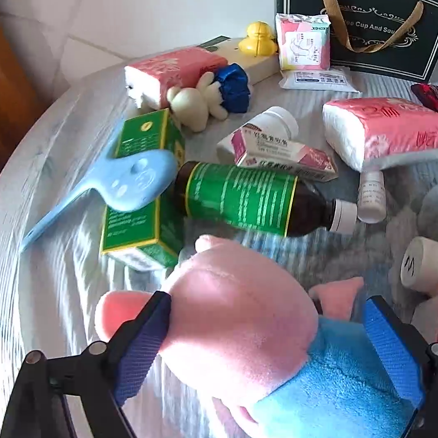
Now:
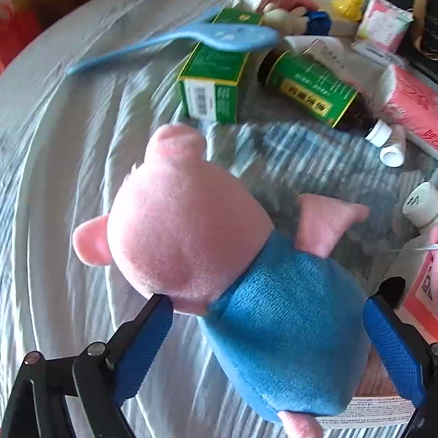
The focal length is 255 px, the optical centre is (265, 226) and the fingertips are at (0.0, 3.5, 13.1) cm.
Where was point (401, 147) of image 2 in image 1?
[379, 193]
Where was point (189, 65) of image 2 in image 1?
[105, 233]
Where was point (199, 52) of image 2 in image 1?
[110, 214]
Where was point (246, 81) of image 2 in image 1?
[173, 218]
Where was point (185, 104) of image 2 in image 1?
[128, 265]
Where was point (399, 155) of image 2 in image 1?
[379, 208]
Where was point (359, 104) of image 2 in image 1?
[303, 196]
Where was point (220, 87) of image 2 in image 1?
[144, 247]
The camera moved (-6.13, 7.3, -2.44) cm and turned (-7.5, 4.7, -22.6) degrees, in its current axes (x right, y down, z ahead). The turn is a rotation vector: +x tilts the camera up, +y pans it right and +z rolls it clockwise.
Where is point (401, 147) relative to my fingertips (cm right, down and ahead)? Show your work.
Match in image 1: (379, 193)
Lens distortion: too large to triangulate
Depth by eye ≈ 24.2 cm
Right of the camera ≈ 14.9 cm
Down from the camera ≈ -8.6 cm
Offset = (right, down, depth) - fingertips = (14.9, -8.6, 24.2) - (0.0, 3.5, 13.1) = (14.9, -12.1, 11.1) cm
Would closing now pinch that exact spot? no
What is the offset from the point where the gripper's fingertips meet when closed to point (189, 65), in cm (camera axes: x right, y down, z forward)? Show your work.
Match in image 1: (105, 233)
Lens distortion: large, but it mostly cancels out here
Without the rotation = (105, 233) rotated by (7.5, -4.7, 22.6) degrees = (88, 128)
Parallax in x = 88 - 189 = -101 px
Pixels from centre = 88 - 265 = -177 px
Depth = (focal length · move right - pixels from centre · move ahead) / parallax = (255 · (-6.13) - (-177) · (-2.44)) / (-101) = (-1563.15 - 431.88) / (-101) = -1995.03 / (-101) = 19.8 cm
Right of the camera ≈ -7.2 cm
Down from the camera ≈ -15.1 cm
Offset = (right, down, depth) - fingertips = (-7.2, -15.1, 19.8) - (0.0, 3.5, 13.1) = (-7.2, -18.6, 6.7) cm
Would closing now pinch that exact spot? no
